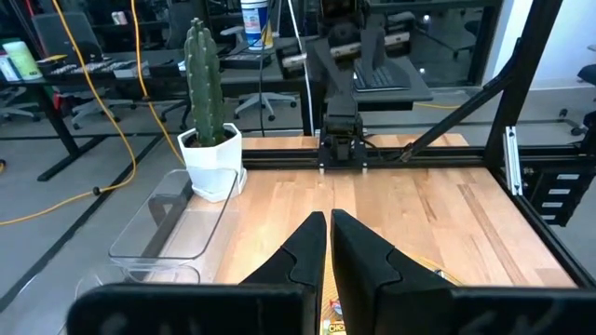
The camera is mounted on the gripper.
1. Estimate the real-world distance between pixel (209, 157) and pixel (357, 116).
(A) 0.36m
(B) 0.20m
A
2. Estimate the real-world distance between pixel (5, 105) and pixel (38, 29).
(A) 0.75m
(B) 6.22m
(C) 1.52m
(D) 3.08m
C
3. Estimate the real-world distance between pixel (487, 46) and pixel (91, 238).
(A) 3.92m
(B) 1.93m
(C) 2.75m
A
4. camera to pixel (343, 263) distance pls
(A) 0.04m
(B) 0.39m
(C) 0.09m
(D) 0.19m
C
